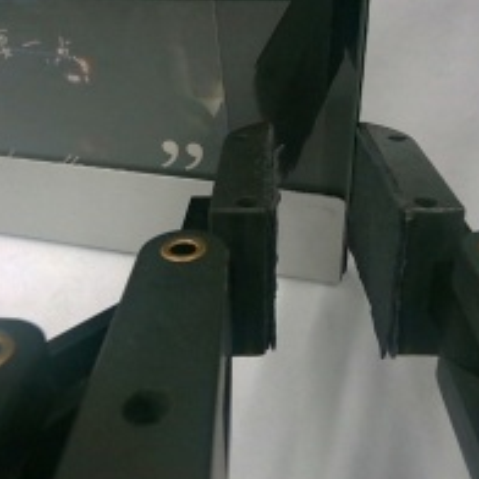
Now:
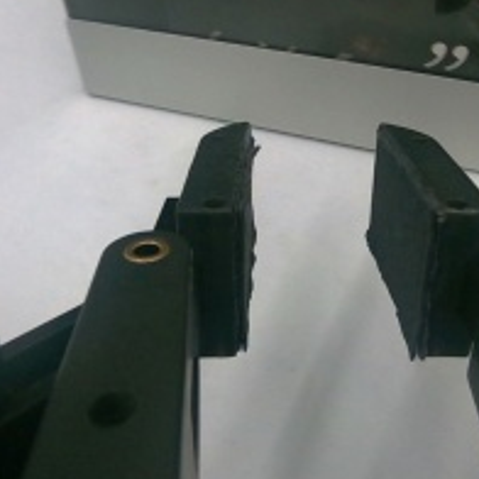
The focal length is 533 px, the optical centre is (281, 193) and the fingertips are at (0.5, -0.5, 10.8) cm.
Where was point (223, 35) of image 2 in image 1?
out of view
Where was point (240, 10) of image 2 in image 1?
out of view
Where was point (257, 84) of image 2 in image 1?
out of view
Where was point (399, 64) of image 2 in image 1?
[134, 166]
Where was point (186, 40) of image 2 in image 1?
out of view
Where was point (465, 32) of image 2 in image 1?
[191, 129]
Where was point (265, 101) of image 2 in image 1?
[8, 208]
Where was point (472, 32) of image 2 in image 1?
[199, 128]
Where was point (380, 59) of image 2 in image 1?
[111, 161]
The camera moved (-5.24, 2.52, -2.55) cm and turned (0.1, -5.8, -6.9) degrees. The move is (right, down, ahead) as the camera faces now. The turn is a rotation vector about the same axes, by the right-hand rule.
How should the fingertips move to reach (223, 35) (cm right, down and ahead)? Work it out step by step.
In image 1: out of view, so can't triangulate
Depth ≈ 15.9 cm
Right of the camera = (x - centre x) × depth / focal length = (223 - 281) × 15.9 / 533 = -1.7 cm
Down from the camera = (y - centre y) × depth / focal length = (35 - 193) × 15.9 / 533 = -4.7 cm
From the fingertips = (right, down, depth) - fingertips = (-1.7, -4.7, 15.9) - (0.5, -0.5, 10.8) = (-2.2, -4.2, 5.1) cm
Between the fingers? no
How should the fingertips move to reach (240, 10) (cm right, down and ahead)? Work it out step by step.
In image 1: out of view, so can't triangulate
Depth ≈ 15.2 cm
Right of the camera = (x - centre x) × depth / focal length = (240 - 281) × 15.2 / 533 = -1.2 cm
Down from the camera = (y - centre y) × depth / focal length = (10 - 193) × 15.2 / 533 = -5.2 cm
From the fingertips = (right, down, depth) - fingertips = (-1.2, -5.2, 15.2) - (0.5, -0.5, 10.8) = (-1.7, -4.7, 4.4) cm
Between the fingers? no
